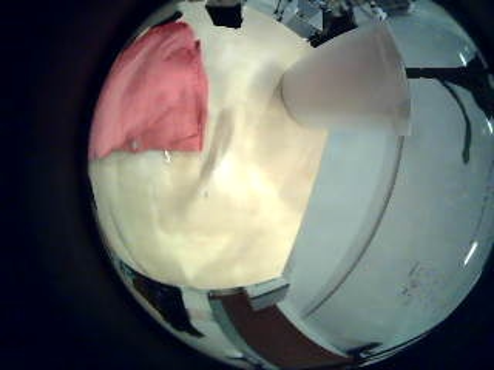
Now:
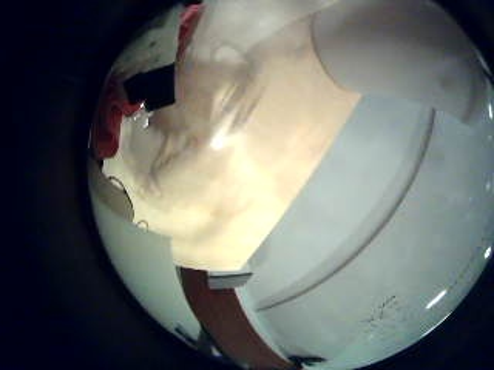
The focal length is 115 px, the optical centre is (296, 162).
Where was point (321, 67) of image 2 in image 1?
[297, 121]
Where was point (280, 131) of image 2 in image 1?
[285, 170]
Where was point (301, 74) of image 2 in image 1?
[287, 133]
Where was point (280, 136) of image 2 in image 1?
[286, 173]
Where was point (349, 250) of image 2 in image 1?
[365, 233]
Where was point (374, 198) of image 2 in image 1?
[371, 184]
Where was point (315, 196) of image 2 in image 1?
[323, 197]
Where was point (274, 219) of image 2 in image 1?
[296, 222]
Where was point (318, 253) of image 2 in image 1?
[340, 244]
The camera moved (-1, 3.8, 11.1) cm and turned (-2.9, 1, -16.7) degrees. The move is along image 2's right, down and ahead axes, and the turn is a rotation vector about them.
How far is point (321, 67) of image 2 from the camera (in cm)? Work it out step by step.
Same point in image 1: (297, 121)
Lens distortion: too large to triangulate
Estimated depth ≈ 13.6 cm
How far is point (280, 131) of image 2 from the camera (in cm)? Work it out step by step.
Same point in image 1: (285, 170)
Lens distortion: small
Without the rotation = (285, 170) rotated by (2.9, -1, 16.7) degrees = (282, 160)
Shift in y = 160 − 131 = 29 px
Pixels from centre = 160 − 162 = -2 px
Depth = (focal length × move down − pixels from centre × move ahead) ÷ shift = (115 × 3.8 − (-2) × 11.1) ÷ 29 = (437 − (-22.2)) ÷ 29 = 459.2 ÷ 29 = 15.8 cm
